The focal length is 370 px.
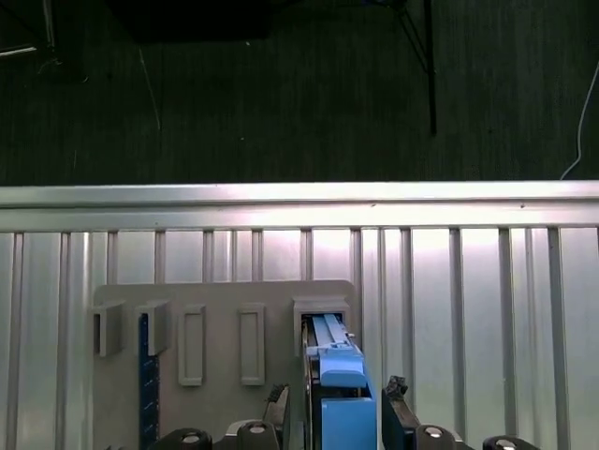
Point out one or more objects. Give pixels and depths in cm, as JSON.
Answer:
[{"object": "disk", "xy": [337, 375], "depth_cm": 13.9}]

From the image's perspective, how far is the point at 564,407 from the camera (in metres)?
0.29

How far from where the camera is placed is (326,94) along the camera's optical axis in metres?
1.11

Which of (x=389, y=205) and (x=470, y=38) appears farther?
(x=470, y=38)

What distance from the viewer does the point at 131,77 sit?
44.35 inches

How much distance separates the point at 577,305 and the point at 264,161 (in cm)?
90.5

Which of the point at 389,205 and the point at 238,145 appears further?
the point at 238,145

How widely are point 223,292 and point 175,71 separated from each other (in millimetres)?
1040

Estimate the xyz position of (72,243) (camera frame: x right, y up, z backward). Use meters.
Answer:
(-0.183, -0.012, -0.297)

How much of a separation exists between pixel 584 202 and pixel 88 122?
124.3cm

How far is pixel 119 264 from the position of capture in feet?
0.97

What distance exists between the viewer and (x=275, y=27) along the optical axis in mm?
1130

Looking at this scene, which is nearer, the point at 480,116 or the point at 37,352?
the point at 37,352

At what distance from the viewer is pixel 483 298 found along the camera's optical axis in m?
0.29

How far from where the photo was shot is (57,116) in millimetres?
1129

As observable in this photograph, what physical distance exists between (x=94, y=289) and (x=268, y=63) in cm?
99.6

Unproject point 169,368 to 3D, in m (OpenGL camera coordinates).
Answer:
(-0.100, -0.107, -0.283)

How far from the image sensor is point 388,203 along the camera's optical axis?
0.30 m
